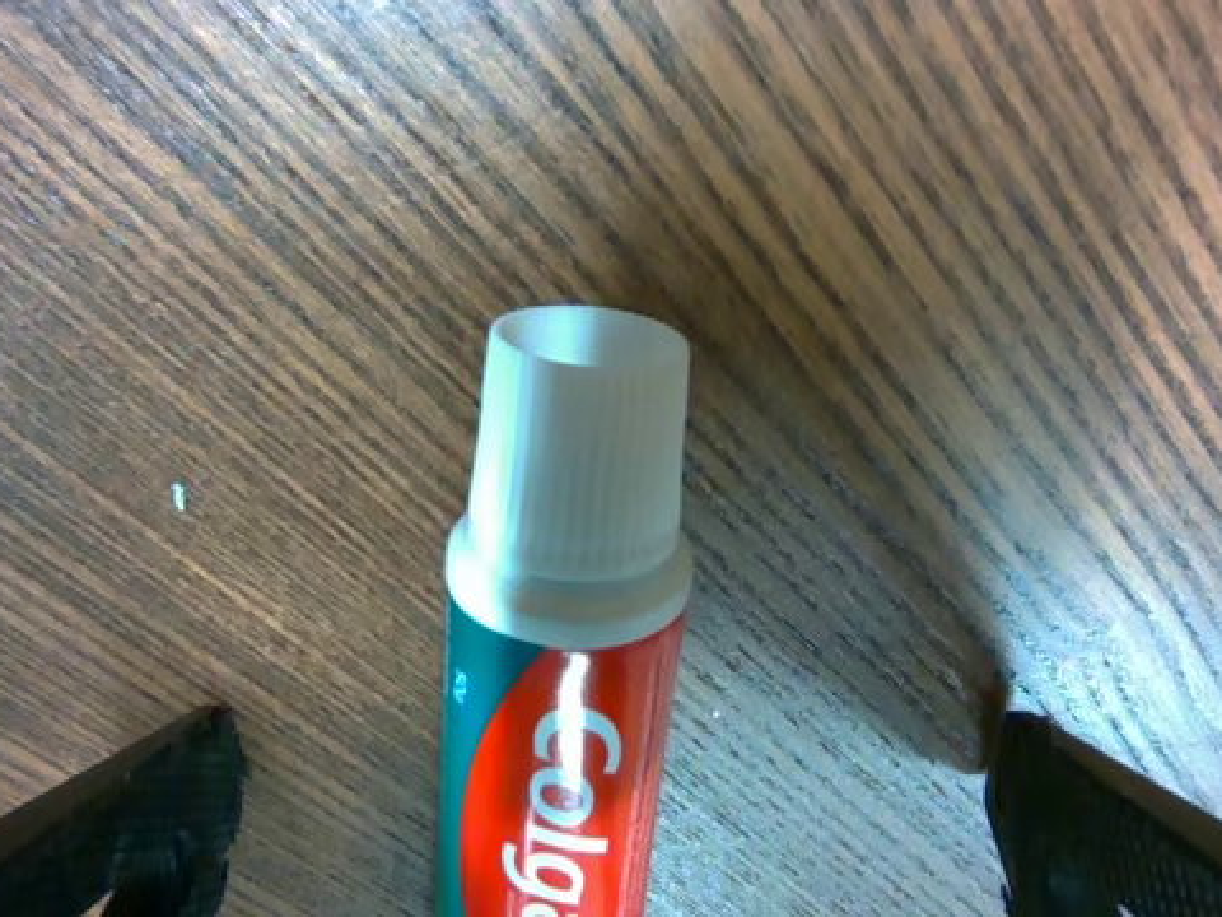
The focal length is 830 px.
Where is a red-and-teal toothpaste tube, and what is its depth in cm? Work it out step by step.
Location: (571, 559)
Endpoints: (450, 609), (682, 615)
Size in the image = sqrt((682 - 450)**2 + (615 - 609)**2) = 232 px
Actual size ~ 1.9 cm
Depth = focal length * actual size / size in the image = 830 * 1.9 / 232 = 6.8 cm
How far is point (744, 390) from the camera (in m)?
0.08
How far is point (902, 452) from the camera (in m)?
0.08
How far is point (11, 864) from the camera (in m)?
0.06
